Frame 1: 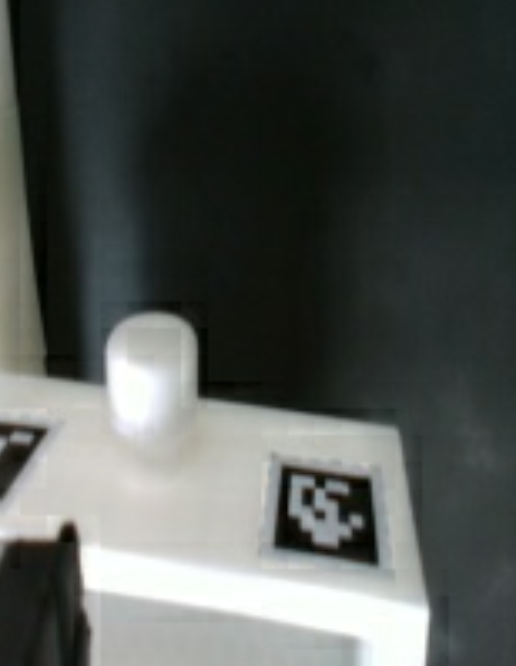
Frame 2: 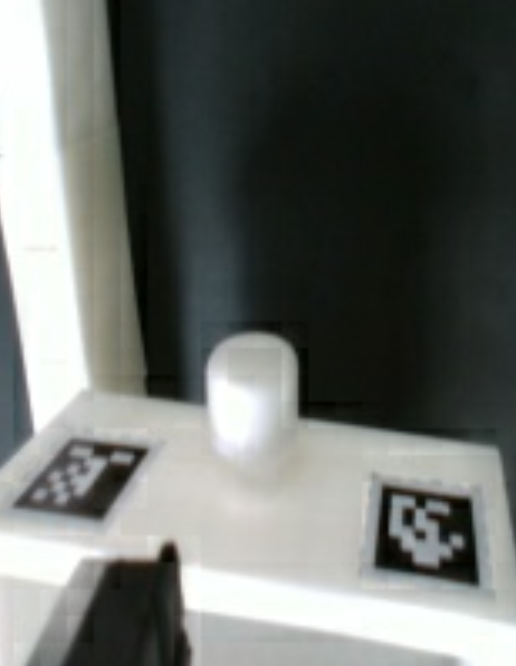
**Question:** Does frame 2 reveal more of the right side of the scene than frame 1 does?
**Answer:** no

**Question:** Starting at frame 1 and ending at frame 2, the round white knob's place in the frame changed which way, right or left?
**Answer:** right

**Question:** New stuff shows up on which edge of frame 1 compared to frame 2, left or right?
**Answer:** right

